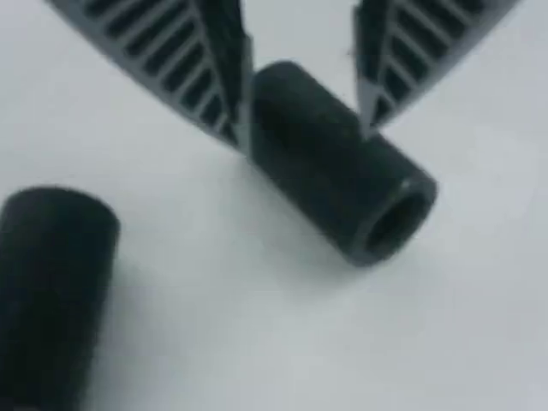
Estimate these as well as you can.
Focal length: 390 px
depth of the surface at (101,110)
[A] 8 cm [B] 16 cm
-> B
